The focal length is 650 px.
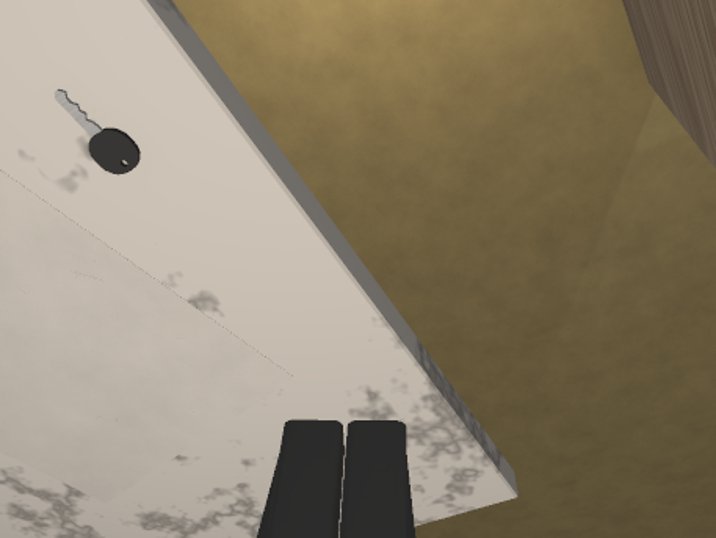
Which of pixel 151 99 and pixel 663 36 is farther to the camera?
pixel 663 36

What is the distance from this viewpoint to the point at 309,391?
0.486 meters

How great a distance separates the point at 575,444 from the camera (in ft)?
4.763

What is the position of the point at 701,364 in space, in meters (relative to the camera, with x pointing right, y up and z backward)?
(0.693, -0.193, -1.278)

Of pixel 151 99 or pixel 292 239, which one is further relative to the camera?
pixel 292 239

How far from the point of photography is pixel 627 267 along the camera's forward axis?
114.1 cm

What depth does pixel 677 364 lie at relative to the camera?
128.1 centimetres

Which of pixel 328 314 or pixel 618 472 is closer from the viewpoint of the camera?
pixel 328 314

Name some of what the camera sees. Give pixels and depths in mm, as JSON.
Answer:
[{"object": "key", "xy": [104, 140], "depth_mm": 363}]

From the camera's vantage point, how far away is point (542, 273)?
1.159 metres

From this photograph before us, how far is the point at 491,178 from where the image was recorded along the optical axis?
104.6 cm

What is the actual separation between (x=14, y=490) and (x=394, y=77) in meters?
0.701

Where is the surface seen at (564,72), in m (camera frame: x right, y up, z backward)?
(0.302, 0.286, -0.933)

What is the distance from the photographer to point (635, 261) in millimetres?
1131

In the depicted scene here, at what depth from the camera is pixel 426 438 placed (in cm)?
51.3

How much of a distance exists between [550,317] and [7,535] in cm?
93.3

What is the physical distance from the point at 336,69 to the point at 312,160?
15.6cm

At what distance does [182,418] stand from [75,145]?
0.235 meters
